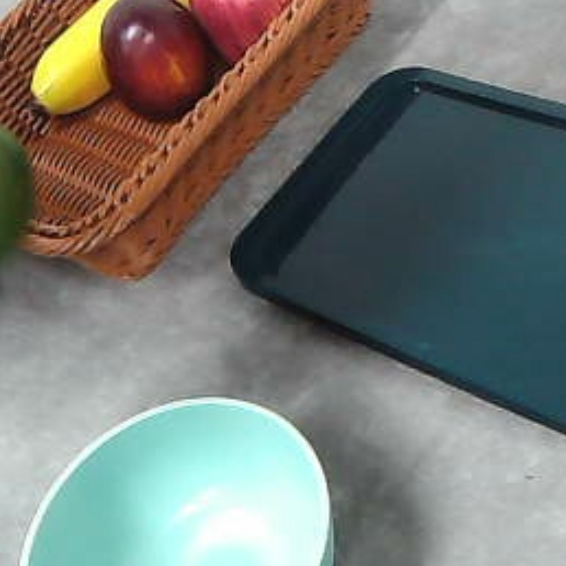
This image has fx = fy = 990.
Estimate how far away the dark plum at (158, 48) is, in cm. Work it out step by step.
Real size ≈ 6.1 cm
Edge pixels: (115, 93), (192, 15)
Size in the image = √((192 − 115)² + (93 − 15)²) = 110 px
Depth = focal length × real size / size in the image = 990 × 6.1 / 110 = 54.9 cm
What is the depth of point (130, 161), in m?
0.566
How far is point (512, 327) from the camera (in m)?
0.436
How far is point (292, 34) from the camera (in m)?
0.509
